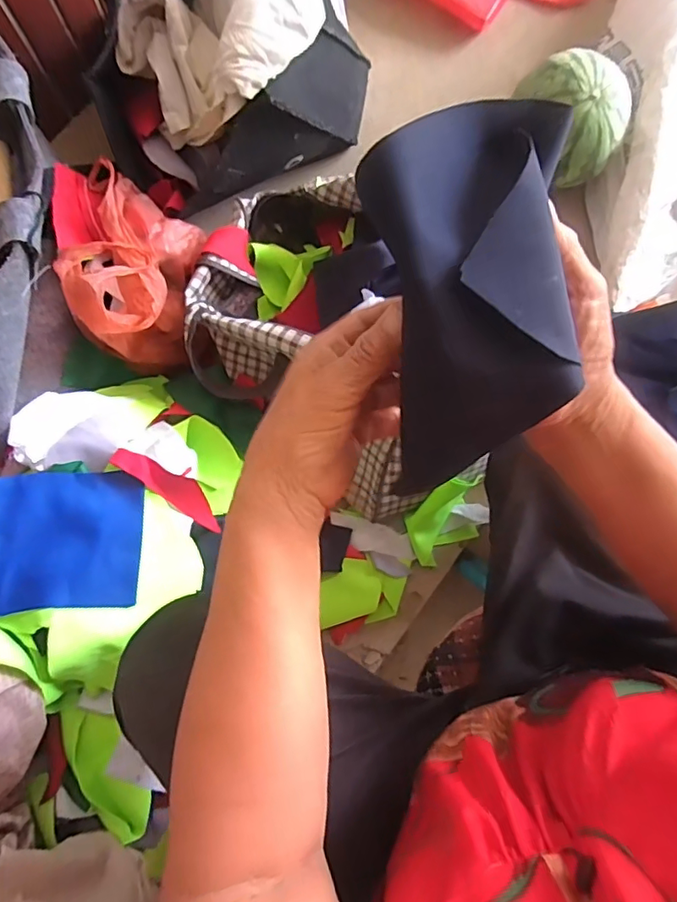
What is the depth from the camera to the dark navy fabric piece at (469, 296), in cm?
23.3
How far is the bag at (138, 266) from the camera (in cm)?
68.0
